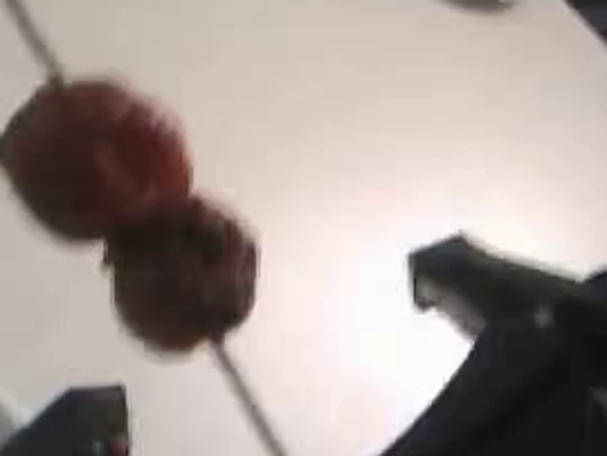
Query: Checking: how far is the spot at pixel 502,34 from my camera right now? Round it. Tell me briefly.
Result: From the lens, the spot at pixel 502,34 is about 29 in away.
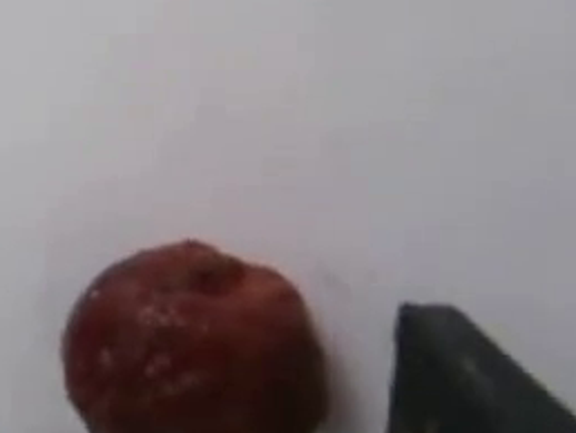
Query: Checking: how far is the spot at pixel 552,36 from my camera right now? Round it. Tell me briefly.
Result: From the lens, the spot at pixel 552,36 is about 5 in away.
